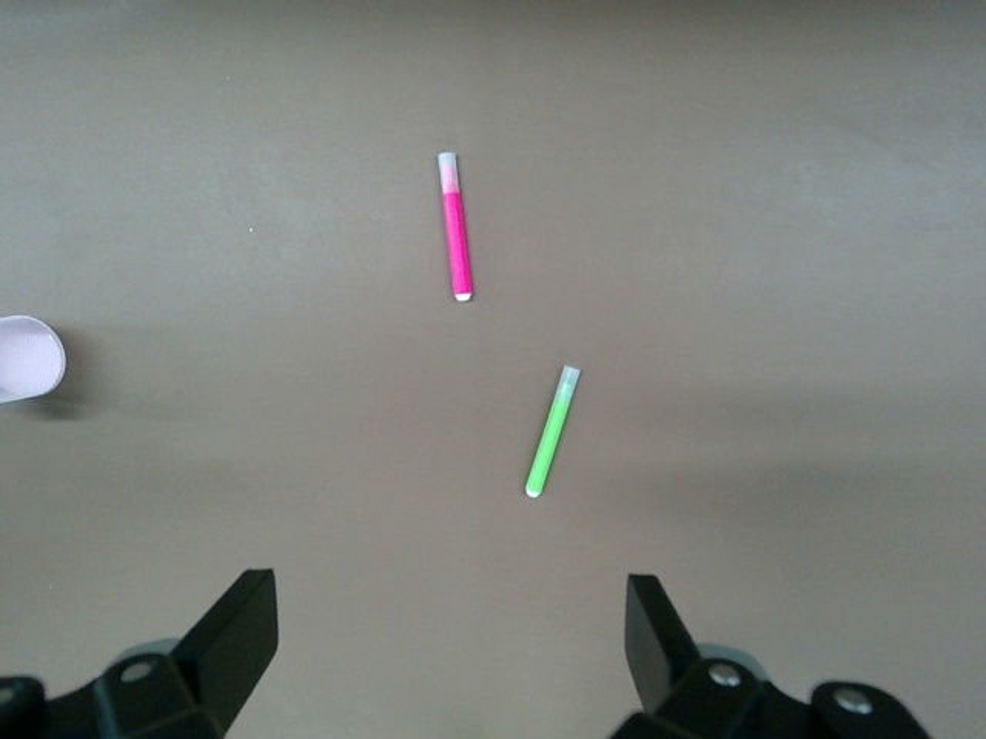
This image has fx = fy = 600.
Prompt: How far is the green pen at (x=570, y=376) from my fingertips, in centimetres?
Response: 41.2 centimetres

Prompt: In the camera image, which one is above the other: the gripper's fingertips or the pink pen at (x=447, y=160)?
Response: the pink pen at (x=447, y=160)

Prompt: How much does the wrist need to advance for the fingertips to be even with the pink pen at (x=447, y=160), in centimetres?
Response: 39.7 centimetres

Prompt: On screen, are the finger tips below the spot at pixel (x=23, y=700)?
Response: no

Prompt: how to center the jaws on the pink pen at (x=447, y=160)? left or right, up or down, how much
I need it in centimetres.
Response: left: 3.0 centimetres; up: 20.5 centimetres

